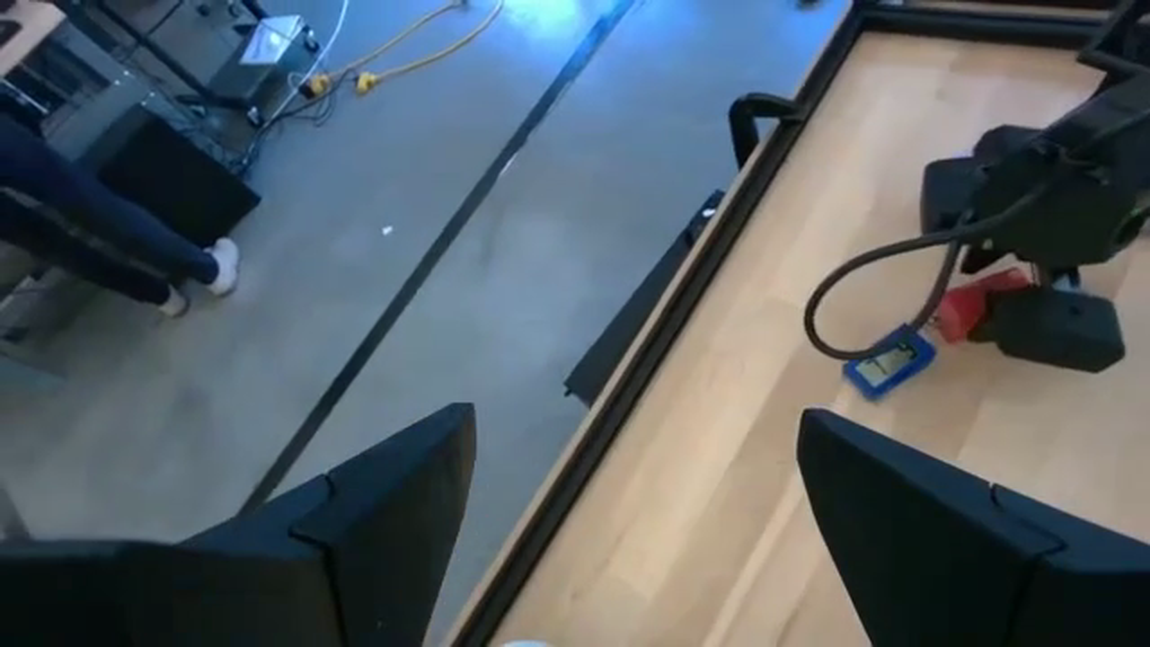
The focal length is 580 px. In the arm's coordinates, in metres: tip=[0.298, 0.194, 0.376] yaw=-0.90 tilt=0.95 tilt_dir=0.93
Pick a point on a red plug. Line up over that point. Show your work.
Red plug: pixel (960, 313)
Going straight down, the gripper lands at: (772, 621)
Error right in the image ≈ 0.171 m
Error up in the image ≈ 0.194 m
Image right, in the arm's axes = (cos(yaw), sin(yaw)) = (cos(-0.90), sin(-0.90)) = (0.622, -0.783)
Image up, in the arm's axes = (-sin(yaw), cos(yaw)) = (0.783, 0.622)
Move = error right × image right + error up × image up = 0.171 × (0.622, -0.783) + 0.194 × (0.783, 0.622) = (0.258, -0.013) m
Goal = tip + move = (0.298, 0.194) + (0.258, -0.013) = (0.556, 0.181) m
Distance to move = √(0.258² + (-0.013)²) = 0.258 m
Lined up to begin with (within 0.02 m)? 0.258 ≥ 0.02, so no
